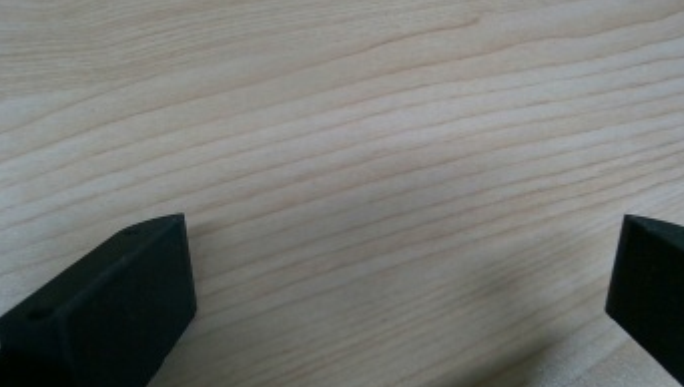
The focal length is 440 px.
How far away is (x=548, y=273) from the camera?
16.1 centimetres

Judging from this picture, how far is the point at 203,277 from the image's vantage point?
0.142 m

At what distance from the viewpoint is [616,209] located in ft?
0.594

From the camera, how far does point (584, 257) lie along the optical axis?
0.167m

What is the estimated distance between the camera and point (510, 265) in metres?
0.161
